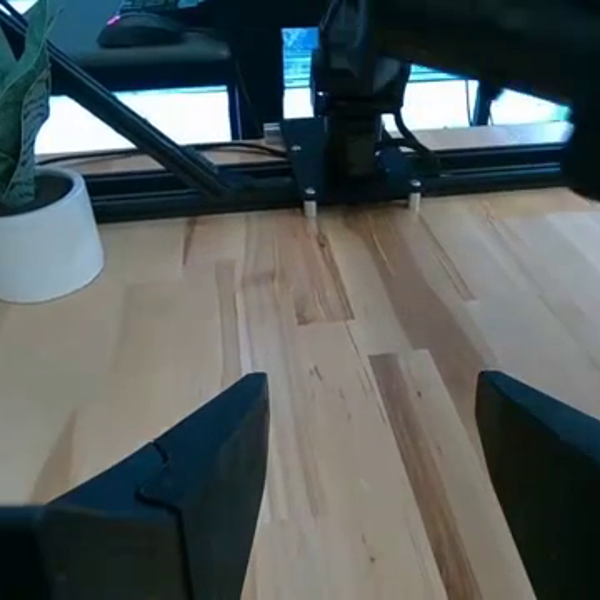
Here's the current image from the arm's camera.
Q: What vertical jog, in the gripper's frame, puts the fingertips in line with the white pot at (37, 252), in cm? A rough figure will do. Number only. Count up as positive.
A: -5
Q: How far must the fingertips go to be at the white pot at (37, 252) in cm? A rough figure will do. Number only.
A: 38
